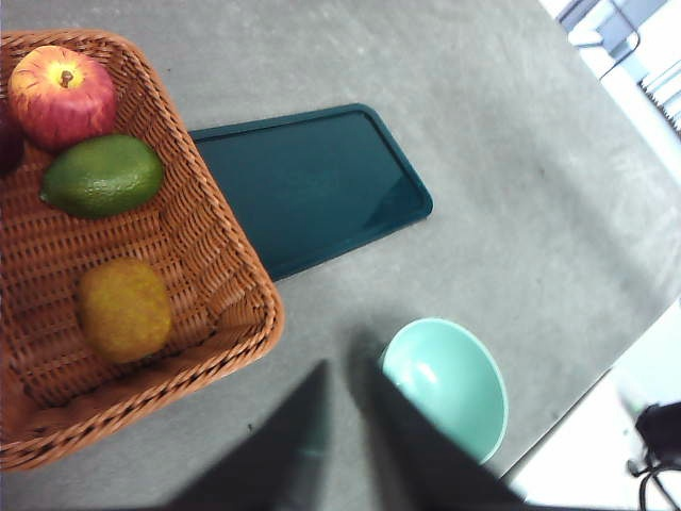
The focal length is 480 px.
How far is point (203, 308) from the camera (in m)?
0.384
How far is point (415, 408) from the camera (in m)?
0.093
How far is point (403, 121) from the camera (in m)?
0.620
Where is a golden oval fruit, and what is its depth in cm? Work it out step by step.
Location: (126, 309)
Edge pixels: (113, 260), (137, 359)
Size in pixels = √((137 - 113)² + (359 - 260)²) = 102 px
True size ≈ 6.8 cm
Depth = focal length × true size / size in pixels = 480 × 6.8 / 102 = 32.0 cm
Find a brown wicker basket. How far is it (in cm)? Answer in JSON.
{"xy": [229, 261], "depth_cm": 36.3}
